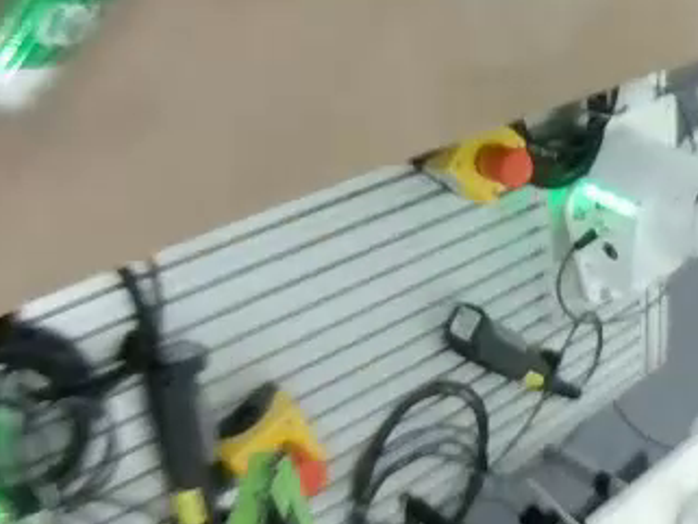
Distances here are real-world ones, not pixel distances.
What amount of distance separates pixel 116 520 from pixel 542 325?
0.54 m

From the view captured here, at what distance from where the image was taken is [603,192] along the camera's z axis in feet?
2.75

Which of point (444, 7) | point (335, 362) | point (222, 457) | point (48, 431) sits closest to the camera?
point (444, 7)

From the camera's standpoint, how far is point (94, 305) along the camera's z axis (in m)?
0.63

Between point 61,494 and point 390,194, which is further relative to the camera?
point 390,194

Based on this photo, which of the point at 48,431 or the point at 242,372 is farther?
the point at 242,372

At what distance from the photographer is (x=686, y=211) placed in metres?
0.76

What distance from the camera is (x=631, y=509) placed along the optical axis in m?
1.00

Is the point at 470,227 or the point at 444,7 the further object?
the point at 470,227

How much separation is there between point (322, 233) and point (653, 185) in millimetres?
364

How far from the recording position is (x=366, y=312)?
2.564 feet

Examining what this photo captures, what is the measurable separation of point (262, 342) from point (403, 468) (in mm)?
254

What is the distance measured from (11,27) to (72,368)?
1.103 feet

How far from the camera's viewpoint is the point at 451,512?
93.4cm

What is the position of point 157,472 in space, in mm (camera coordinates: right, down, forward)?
(-177, 190, 686)

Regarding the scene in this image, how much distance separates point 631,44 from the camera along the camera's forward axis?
0.66m

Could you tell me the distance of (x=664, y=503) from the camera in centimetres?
104.5

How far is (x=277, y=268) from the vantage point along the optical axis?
0.71 metres

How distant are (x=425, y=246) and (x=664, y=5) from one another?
1.103 ft

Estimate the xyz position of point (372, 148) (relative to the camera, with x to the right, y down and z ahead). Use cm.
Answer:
(1.6, -8.0, 55.9)

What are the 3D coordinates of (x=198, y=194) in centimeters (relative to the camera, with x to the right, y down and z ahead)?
(-9.7, -4.2, 49.8)

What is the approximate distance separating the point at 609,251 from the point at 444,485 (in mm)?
343

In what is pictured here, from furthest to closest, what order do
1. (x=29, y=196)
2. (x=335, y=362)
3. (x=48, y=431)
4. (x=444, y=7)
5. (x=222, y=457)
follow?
(x=335, y=362), (x=222, y=457), (x=48, y=431), (x=444, y=7), (x=29, y=196)
